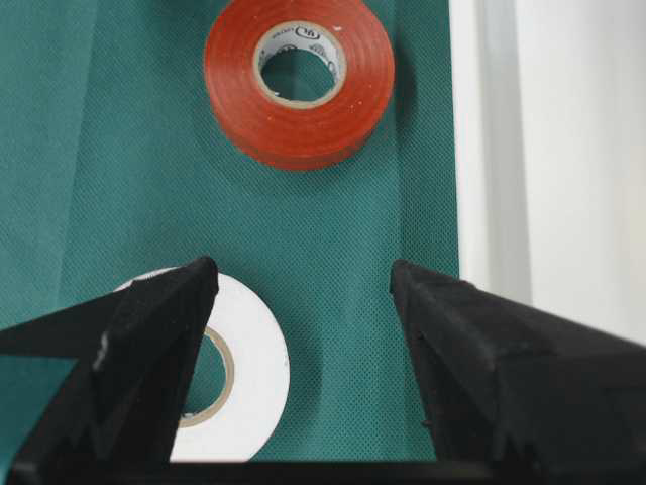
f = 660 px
Tell me the distance from the viewpoint to point (x=267, y=64). (Unit: inches) A rough figure will do.
=> 11
What's the camera's distance to point (x=566, y=370), in inches? A rough figure will do.
=> 3
If you measured from the camera, how much farther would point (x=298, y=245) be than point (x=607, y=340), in inches? A rough figure will do.
=> 6
If I'm looking through this camera, how far away is point (x=130, y=131), in inches? A rough figure will do.
=> 10
Estimate the distance from the camera to point (x=175, y=167). (Unit: inches) A rough figure will do.
=> 10
